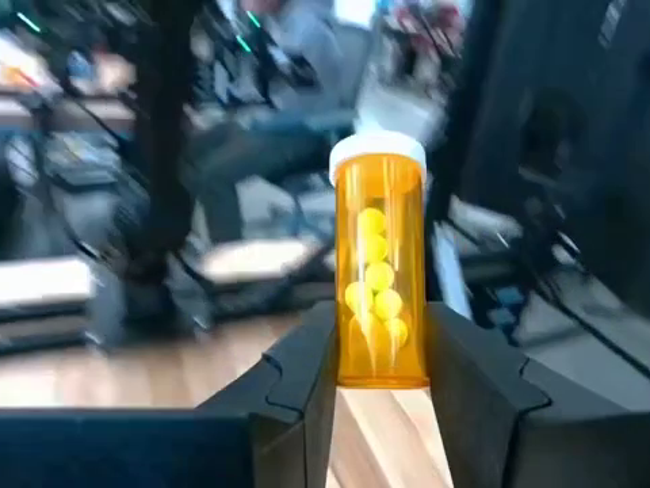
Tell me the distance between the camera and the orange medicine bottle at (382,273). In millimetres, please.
98

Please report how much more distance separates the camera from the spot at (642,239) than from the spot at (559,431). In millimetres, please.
2040

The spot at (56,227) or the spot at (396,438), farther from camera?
spot at (56,227)

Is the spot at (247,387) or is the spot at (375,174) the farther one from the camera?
spot at (375,174)

